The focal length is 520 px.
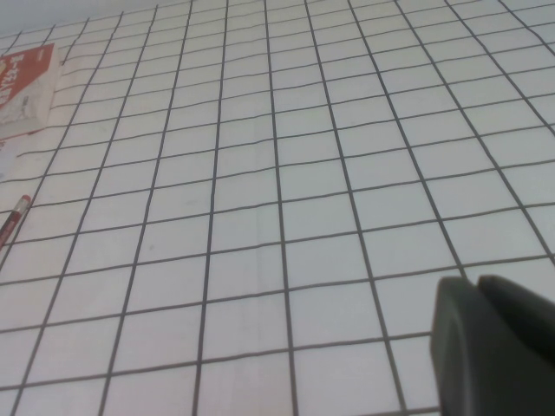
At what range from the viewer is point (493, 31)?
0.48 meters

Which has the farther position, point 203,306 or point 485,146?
point 485,146

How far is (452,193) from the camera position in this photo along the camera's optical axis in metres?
0.33

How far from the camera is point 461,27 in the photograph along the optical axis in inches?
19.60

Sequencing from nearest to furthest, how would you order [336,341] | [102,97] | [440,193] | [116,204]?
1. [336,341]
2. [440,193]
3. [116,204]
4. [102,97]

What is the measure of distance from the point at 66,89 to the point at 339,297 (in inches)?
15.82

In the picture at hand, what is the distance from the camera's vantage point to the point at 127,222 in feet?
1.21

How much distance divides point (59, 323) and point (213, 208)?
0.12 metres

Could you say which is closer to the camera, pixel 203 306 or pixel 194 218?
pixel 203 306

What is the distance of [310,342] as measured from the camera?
266 millimetres

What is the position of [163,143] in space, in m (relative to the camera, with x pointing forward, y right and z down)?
(0.440, -0.090, -0.059)

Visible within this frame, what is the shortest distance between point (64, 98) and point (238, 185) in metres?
0.26

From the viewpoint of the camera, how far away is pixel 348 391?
0.794 ft

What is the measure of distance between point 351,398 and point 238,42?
42.3cm

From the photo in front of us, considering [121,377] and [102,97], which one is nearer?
[121,377]

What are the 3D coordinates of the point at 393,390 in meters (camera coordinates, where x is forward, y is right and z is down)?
(0.238, 0.055, 0.080)

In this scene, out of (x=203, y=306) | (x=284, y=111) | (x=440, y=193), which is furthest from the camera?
(x=284, y=111)

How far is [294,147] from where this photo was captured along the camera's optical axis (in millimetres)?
401

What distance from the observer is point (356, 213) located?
0.33 metres

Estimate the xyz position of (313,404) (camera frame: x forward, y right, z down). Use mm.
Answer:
(241, 20, 87)

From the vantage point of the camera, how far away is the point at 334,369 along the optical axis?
0.25 m

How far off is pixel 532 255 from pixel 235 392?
0.563 feet
